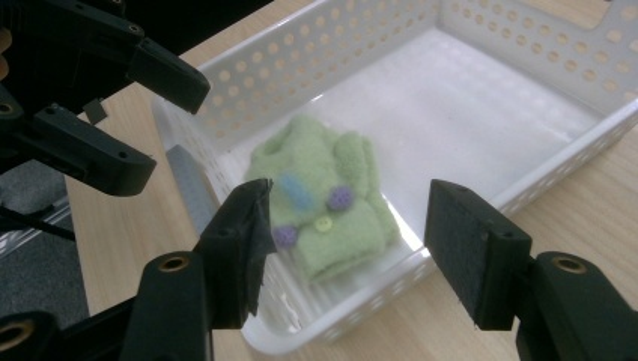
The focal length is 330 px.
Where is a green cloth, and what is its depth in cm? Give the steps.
Location: (313, 160)
Endpoints: (288, 122), (360, 261)
Apparent size = sqrt((360 - 288)^2 + (261 - 122)^2) = 157 px
Actual size ≈ 10.7 cm
Distance = focal length * actual size / apparent size = 330 * 10.7 / 157 = 22.5 cm
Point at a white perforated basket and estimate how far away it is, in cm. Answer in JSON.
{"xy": [486, 92], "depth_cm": 27.8}
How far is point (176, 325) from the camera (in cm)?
5.2
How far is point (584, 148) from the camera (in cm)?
14.9
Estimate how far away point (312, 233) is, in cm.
21.0
